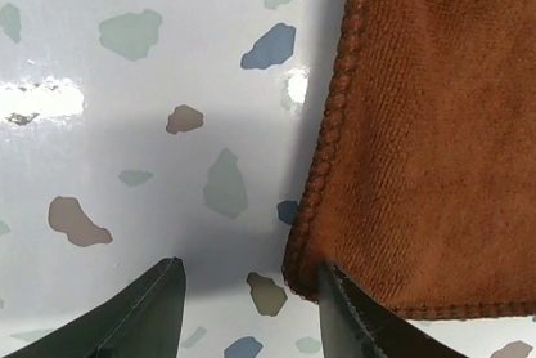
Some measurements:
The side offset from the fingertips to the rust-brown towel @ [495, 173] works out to 7.4 cm right.
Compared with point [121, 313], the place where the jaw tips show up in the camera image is higher.
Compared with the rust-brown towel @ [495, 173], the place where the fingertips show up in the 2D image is lower.
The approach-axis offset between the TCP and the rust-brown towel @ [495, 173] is 2.3 cm.
